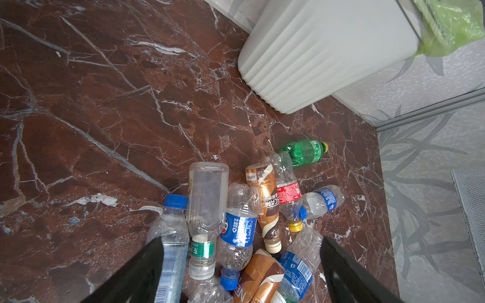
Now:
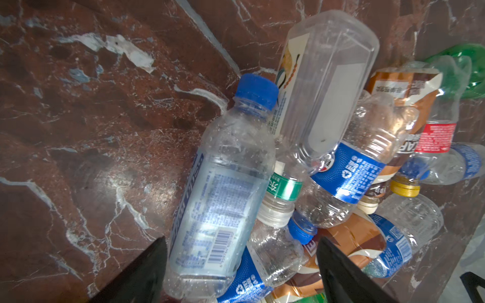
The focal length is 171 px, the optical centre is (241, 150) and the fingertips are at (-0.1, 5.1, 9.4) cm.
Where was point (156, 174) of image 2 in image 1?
[118, 267]
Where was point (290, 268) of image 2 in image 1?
out of view
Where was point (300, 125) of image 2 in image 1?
[197, 212]
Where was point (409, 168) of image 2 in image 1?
[289, 213]
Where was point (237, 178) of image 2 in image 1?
[166, 250]
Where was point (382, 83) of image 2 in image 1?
[247, 174]
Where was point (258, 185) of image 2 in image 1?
[179, 251]
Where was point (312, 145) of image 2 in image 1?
[206, 220]
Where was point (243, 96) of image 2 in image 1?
[167, 205]
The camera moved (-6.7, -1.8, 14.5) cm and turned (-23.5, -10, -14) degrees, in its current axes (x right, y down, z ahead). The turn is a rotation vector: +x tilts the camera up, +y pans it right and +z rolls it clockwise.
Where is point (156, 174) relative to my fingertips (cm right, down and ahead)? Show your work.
Match in image 1: (118, 267)
Lens distortion: small, but non-square pixels can throw off triangulation
Depth by eye ≈ 14.9 cm
Right of the camera = (x − centre x) × depth / focal length = (156 − 241) × 14.9 / 171 = -7.4 cm
Down from the camera = (y − centre y) × depth / focal length = (174 − 150) × 14.9 / 171 = 2.1 cm
From the fingertips = (right, down, depth) − fingertips = (-7.4, 2.1, 14.9) − (-0.1, 5.1, 9.4) = (-7.3, -3.0, 5.5) cm
Would the fingertips close on that exact spot? no
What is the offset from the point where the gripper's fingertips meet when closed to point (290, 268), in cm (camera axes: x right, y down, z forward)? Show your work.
Match in image 1: out of view, so can't triangulate
Depth by eye ≈ 16.3 cm
Right of the camera ≈ 4.7 cm
Down from the camera ≈ 10.5 cm
From the fingertips = (right, down, depth) − fingertips = (4.7, 10.5, 16.3) − (-0.1, 5.1, 9.4) = (4.8, 5.4, 6.9) cm
Would the fingertips close on that exact spot? no
